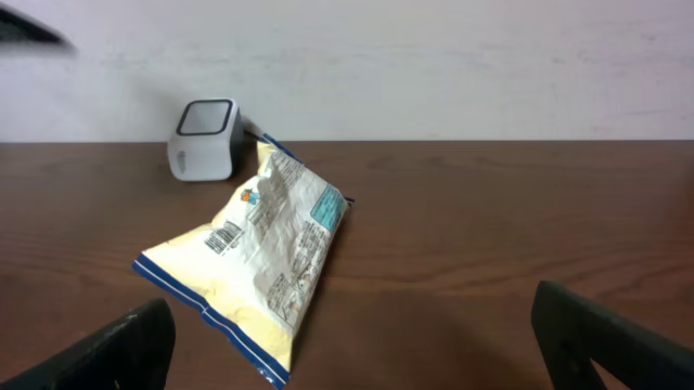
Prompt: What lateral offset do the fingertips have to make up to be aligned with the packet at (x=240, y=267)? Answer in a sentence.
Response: For the fingers to line up with the packet at (x=240, y=267), the hand should shift 0.078 meters left.

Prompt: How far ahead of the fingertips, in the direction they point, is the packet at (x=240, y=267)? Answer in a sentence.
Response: In the gripper's forward direction, the gap from the tips to the packet at (x=240, y=267) measures 0.144 meters.

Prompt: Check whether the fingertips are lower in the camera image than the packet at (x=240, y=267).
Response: Yes.

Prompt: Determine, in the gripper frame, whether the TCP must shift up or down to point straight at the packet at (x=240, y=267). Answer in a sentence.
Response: In the gripper's own frame, the vertical direction toward the packet at (x=240, y=267) is down.

